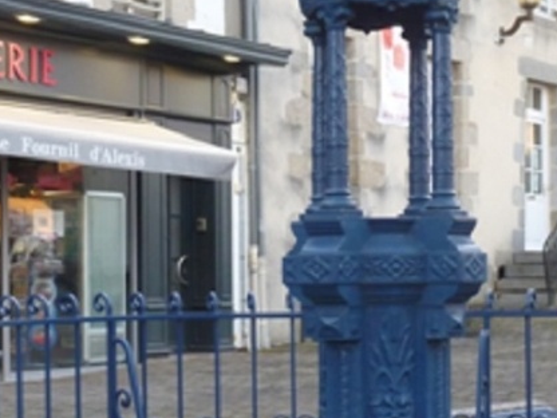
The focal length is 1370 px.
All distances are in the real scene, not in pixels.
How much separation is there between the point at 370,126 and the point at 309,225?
14.2 metres

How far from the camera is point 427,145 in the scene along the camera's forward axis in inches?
198

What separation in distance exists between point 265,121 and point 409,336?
12.9 metres

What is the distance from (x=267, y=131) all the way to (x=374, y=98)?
83.2 inches

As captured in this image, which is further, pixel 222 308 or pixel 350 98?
pixel 350 98

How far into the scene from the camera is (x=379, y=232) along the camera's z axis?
4.66 metres

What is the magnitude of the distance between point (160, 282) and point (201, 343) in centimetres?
106

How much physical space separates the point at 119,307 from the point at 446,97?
467 inches

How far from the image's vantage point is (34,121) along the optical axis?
13773 millimetres

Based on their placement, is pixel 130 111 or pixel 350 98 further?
pixel 350 98

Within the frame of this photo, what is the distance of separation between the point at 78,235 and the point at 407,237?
36.2 ft

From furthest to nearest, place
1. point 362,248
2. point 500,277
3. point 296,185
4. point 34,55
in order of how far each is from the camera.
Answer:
point 500,277 → point 296,185 → point 34,55 → point 362,248

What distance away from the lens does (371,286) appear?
4549mm

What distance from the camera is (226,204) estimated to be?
16.7 m

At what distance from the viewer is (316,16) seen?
4704 mm

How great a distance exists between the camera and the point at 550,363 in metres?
14.6

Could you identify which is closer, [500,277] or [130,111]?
[130,111]

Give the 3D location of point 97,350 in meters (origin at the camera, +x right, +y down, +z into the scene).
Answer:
(-2.02, 1.58, 15.44)

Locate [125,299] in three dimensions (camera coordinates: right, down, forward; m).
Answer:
(-1.77, 1.05, 16.02)

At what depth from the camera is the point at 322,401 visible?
15.6 ft

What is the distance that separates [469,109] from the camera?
20.7 metres

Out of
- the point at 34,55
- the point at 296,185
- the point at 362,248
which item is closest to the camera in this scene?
the point at 362,248

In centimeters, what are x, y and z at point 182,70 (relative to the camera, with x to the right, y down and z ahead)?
(-111, -161, 1633)
